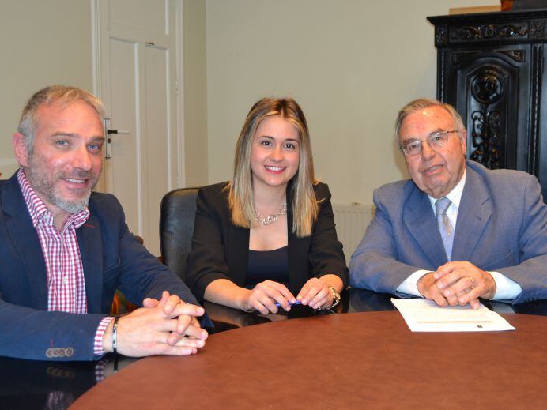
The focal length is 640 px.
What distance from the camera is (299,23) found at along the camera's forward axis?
17.8 ft

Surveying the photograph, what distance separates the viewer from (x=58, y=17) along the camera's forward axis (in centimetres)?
413

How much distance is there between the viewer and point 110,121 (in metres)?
4.66

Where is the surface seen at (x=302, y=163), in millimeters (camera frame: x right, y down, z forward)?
(107, -156, 2368)

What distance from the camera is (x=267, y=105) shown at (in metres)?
2.33

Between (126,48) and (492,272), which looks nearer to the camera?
(492,272)

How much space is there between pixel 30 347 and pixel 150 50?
4.19 metres

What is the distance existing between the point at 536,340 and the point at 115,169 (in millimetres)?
3861

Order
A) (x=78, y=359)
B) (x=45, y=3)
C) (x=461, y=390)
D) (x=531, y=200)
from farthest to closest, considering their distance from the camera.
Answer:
(x=45, y=3), (x=531, y=200), (x=78, y=359), (x=461, y=390)

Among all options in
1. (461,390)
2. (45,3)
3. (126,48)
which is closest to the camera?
(461,390)

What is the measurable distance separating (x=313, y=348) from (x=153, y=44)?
14.3ft

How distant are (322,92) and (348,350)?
4.30 meters

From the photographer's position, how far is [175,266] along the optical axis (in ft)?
7.29

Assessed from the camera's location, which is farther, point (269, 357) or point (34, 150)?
point (34, 150)

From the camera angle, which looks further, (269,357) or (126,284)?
(126,284)

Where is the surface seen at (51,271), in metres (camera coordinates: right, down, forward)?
(-0.59, 0.18, 1.70)

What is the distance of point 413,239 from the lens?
2.13 metres

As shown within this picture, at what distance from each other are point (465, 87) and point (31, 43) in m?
2.65

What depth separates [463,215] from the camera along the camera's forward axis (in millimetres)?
2103

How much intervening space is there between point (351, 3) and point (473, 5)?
0.99 metres

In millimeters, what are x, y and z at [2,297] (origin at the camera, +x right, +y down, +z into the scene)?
(-663, 227, 1573)

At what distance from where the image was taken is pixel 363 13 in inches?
202

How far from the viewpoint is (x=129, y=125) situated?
16.1ft
